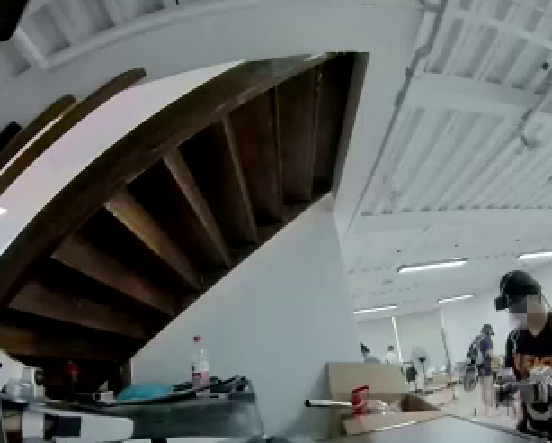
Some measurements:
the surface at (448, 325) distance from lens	490.6 cm
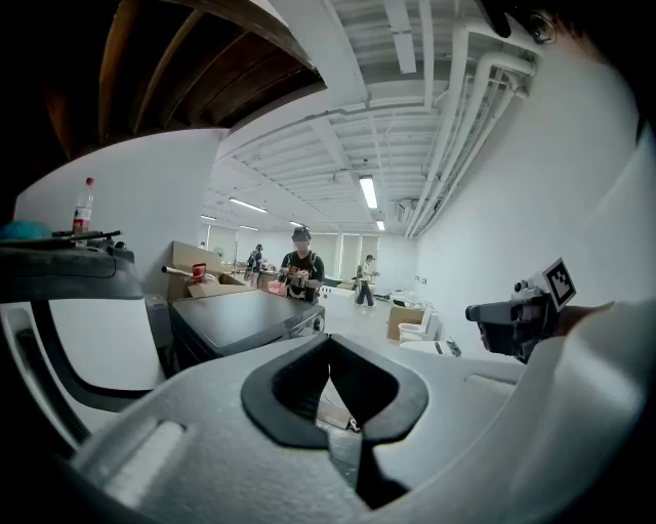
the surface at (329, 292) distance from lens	389.5 cm
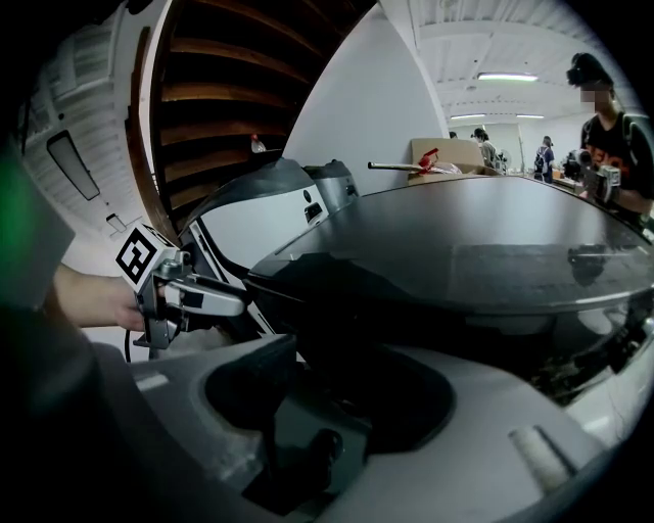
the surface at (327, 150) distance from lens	134.9 cm
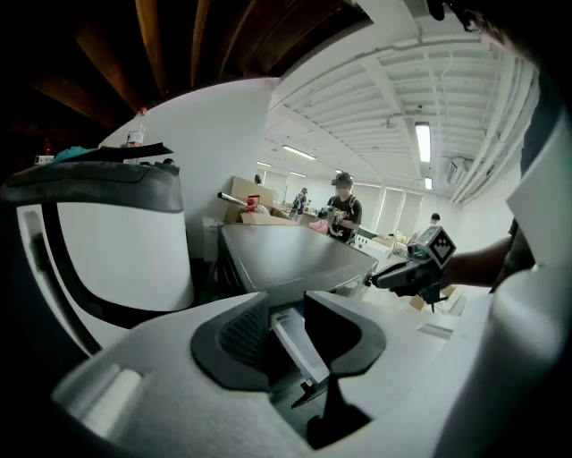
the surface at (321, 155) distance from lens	433.6 cm
